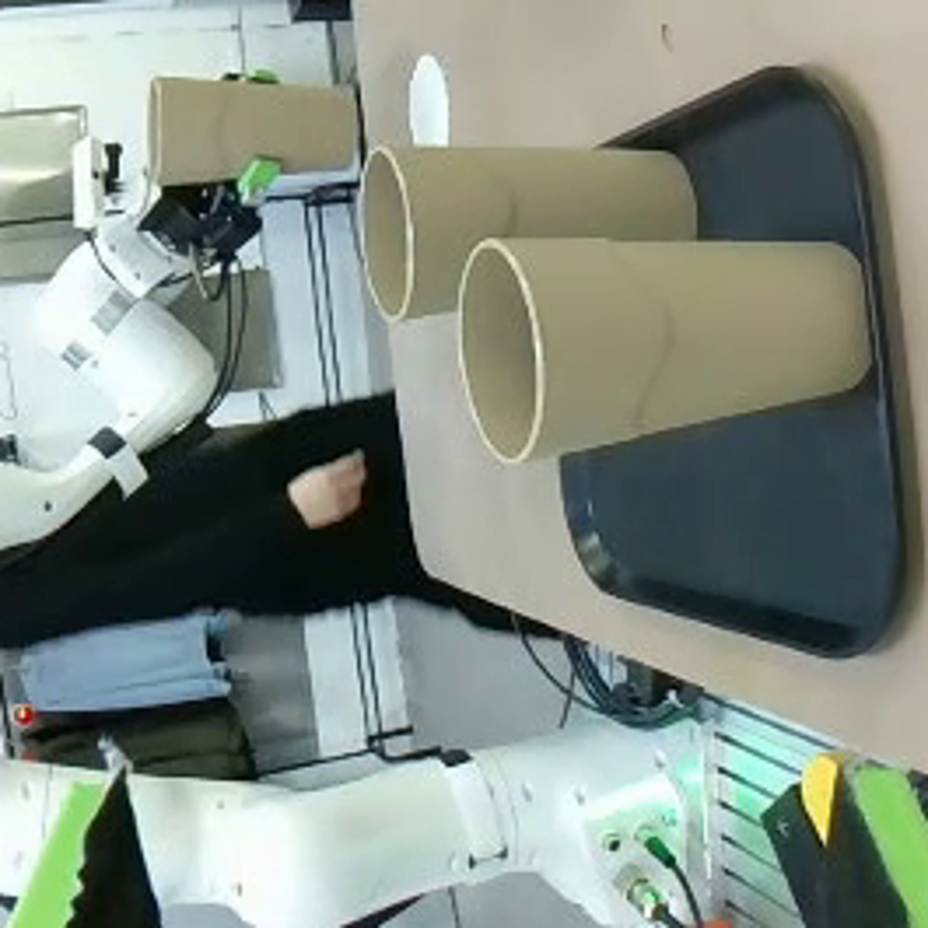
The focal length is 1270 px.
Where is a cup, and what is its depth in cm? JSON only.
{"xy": [597, 344], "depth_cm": 45.1}
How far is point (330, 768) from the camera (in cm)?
449.1
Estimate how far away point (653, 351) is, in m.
0.461
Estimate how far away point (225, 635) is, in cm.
438.3
